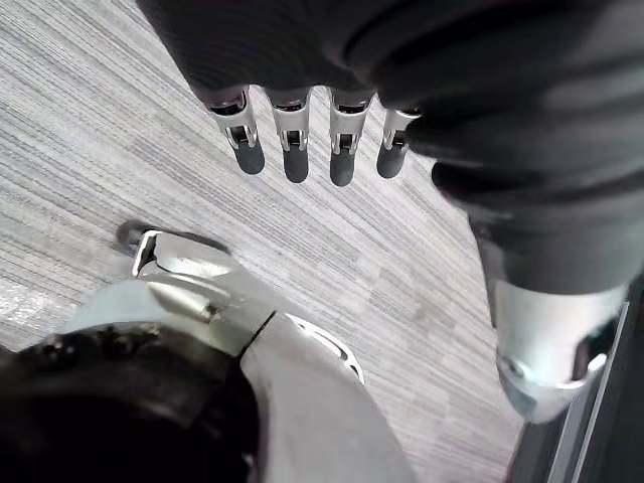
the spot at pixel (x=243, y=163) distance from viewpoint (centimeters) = 15.5
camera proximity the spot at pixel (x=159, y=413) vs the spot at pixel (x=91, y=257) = spot at pixel (x=159, y=413)
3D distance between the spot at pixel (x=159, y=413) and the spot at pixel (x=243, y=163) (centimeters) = 11.4
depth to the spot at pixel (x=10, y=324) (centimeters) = 44.9
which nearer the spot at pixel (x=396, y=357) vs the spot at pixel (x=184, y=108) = spot at pixel (x=184, y=108)
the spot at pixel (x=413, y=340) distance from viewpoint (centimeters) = 85.9
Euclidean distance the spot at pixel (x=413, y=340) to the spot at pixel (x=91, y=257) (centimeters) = 75.4
